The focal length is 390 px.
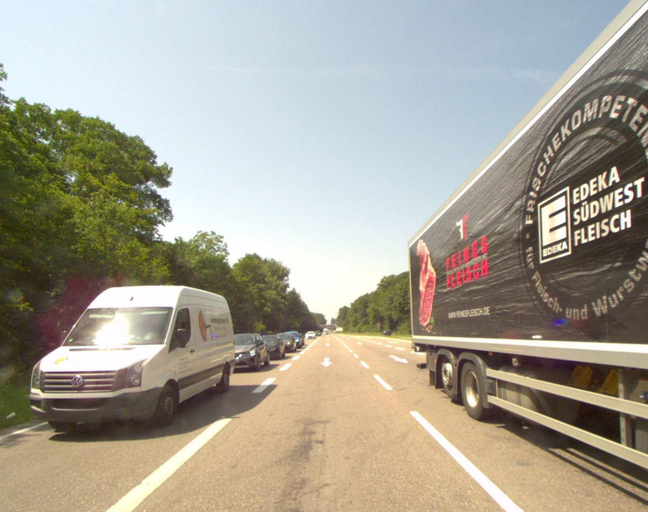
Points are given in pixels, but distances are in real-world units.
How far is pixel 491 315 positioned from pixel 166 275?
34204 mm

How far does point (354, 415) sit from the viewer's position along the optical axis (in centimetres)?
716

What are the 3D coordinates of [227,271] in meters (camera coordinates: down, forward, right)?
(2.39, 56.08, -13.44)

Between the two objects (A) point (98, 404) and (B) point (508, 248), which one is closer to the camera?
(B) point (508, 248)

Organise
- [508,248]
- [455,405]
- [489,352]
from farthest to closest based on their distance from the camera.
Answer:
1. [455,405]
2. [489,352]
3. [508,248]

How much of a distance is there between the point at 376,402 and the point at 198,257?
1393 inches

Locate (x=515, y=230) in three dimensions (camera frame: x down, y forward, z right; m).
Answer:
(-0.27, 4.62, 2.21)

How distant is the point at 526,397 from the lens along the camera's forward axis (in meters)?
4.21

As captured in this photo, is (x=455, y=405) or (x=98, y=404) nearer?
(x=98, y=404)

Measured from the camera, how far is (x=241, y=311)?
203ft

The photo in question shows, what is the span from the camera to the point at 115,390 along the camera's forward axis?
18.2ft

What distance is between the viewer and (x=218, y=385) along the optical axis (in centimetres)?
935

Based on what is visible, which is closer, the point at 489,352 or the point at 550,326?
the point at 550,326

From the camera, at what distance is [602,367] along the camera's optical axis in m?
3.16

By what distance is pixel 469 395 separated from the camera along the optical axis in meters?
6.29

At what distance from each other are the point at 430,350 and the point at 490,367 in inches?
92.8

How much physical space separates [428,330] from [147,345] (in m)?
5.58

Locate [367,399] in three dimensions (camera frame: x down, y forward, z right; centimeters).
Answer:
(333, 870, 104)

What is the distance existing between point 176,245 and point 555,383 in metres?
42.4

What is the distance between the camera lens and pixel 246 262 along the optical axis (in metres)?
66.0

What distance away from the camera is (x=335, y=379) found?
12.8 metres

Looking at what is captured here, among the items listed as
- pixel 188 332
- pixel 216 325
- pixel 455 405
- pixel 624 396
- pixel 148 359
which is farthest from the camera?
pixel 216 325

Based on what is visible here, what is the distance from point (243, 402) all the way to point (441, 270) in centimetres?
543
